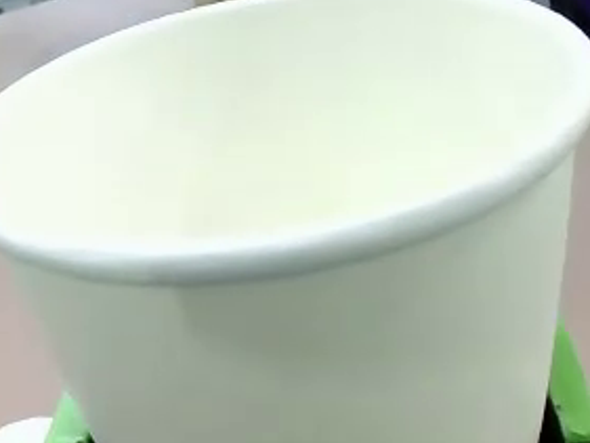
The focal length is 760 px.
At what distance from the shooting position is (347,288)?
0.219ft

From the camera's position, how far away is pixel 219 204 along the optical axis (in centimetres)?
13.6

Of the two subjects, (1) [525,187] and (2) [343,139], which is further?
(2) [343,139]

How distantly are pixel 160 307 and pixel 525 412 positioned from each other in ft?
0.170

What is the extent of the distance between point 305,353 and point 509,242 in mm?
22

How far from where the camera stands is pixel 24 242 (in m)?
0.071

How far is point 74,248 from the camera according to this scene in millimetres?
69

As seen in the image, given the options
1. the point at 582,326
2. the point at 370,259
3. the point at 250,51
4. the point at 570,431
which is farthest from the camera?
the point at 582,326

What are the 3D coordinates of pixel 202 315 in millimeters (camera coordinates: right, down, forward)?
(-8, 9, 68)

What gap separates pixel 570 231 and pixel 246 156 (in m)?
0.242

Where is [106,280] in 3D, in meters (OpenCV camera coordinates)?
(-0.017, 0.005, 0.068)

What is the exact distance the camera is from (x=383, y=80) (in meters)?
0.129

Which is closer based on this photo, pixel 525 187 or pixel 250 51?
pixel 525 187

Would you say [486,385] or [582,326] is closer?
[486,385]

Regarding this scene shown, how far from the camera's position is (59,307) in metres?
0.076

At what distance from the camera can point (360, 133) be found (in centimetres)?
13.4

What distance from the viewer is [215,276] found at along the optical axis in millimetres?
65

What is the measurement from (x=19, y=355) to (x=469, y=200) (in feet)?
1.000

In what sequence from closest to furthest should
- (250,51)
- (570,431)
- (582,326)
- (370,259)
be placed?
(370,259) < (570,431) < (250,51) < (582,326)

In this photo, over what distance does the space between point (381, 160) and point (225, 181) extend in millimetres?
28

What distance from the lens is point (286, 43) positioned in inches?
5.22

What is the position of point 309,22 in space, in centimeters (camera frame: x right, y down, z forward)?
(0.3, -3.5, 13.1)

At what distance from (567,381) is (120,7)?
873mm
